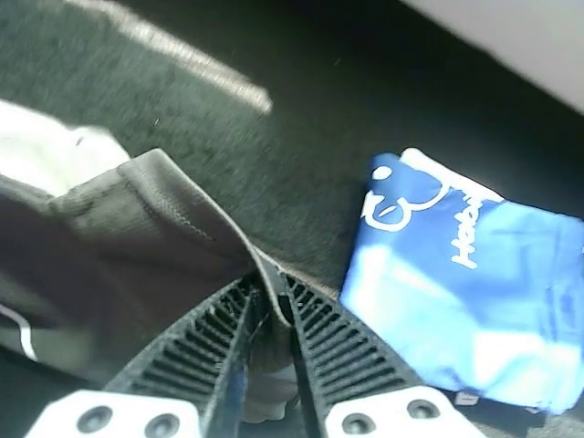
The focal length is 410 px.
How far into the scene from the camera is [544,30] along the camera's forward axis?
0.39m

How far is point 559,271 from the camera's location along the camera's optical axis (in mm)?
299

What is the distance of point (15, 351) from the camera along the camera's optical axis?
0.754 ft

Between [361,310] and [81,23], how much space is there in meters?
0.28

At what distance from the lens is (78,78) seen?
294mm

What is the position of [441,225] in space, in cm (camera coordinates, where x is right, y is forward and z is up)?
(10.9, 29.7, -0.9)

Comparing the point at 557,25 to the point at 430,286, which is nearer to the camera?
the point at 430,286

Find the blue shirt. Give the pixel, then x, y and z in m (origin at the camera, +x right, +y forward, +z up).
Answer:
(466,273), at (0.126, 0.293, -0.042)

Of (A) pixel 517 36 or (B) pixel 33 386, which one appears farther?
(A) pixel 517 36

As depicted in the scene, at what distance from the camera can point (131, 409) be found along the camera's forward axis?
0.242ft

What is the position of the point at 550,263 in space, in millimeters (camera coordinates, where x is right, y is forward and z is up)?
(190, 301, -36)

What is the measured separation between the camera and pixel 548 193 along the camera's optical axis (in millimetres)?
390

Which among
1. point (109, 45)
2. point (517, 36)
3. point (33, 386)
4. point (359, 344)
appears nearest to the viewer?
point (359, 344)

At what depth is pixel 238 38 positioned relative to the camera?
34.3 cm

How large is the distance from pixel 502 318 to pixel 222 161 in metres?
0.23

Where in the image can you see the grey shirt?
[119,228]

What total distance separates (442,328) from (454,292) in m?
0.03

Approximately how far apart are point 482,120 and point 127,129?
1.032 feet

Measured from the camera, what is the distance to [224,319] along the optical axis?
111 mm
